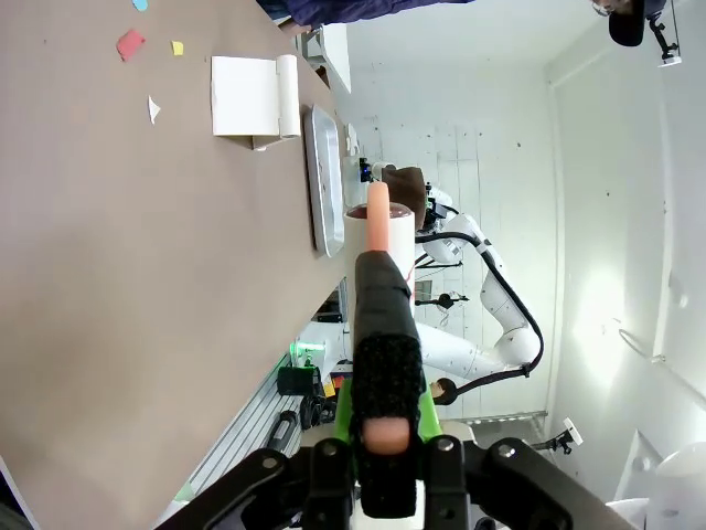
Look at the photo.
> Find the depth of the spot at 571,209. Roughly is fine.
Approx. 3.2 metres.
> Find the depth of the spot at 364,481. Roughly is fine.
Approx. 0.1 metres.
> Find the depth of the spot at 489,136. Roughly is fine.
Approx. 3.6 metres.
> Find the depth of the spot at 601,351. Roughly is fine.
Approx. 2.7 metres.
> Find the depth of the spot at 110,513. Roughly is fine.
Approx. 0.2 metres.
